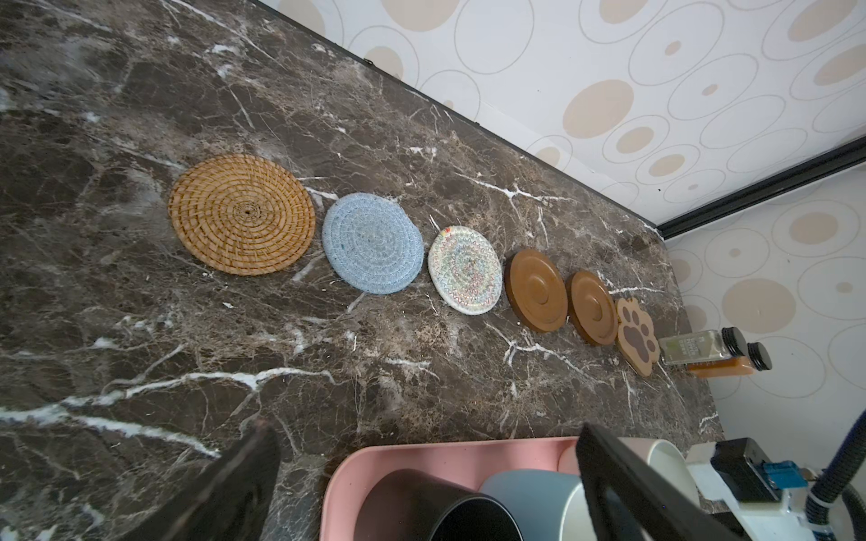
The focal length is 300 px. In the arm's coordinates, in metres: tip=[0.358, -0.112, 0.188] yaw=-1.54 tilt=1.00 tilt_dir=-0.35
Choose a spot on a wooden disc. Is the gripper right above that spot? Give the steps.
Wooden disc: pixel (533, 280)
Going straight down, the gripper lands at: (310, 432)
Offset right in the image: about 0.266 m
Offset up in the image: about 0.169 m
Image right, in the arm's axes = (cos(yaw), sin(yaw)) = (cos(-1.54), sin(-1.54)) = (0.031, -1.000)
Image up, in the arm's axes = (-sin(yaw), cos(yaw)) = (1.000, 0.031)
Move = offset right * image right + offset up * image up = 0.266 * (0.031, -1.000) + 0.169 * (1.000, 0.031) = (0.177, -0.261) m
Target = tip + move = (0.358, -0.112) + (0.177, -0.261) = (0.535, -0.373) m
Length of the move = sqrt(0.177^2 + (-0.261)^2) = 0.315 m
Lined up (within 0.02 m)? 0.315 >= 0.02, so no
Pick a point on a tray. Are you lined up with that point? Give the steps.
Tray: pixel (461, 463)
Going straight down, the gripper lands at: (310, 432)
Offset right in the image: about 0.138 m
Offset up in the image: about -0.027 m
Image right, in the arm's axes = (cos(yaw), sin(yaw)) = (cos(-1.54), sin(-1.54)) = (0.031, -1.000)
Image up, in the arm's axes = (-sin(yaw), cos(yaw)) = (1.000, 0.031)
Move = offset right * image right + offset up * image up = 0.138 * (0.031, -1.000) + (-0.027) * (1.000, 0.031) = (-0.023, -0.139) m
Target = tip + move = (0.358, -0.112) + (-0.023, -0.139) = (0.335, -0.251) m
Length of the move = sqrt((-0.023)^2 + (-0.139)^2) = 0.141 m
Lined up (within 0.02 m)? 0.141 >= 0.02, so no
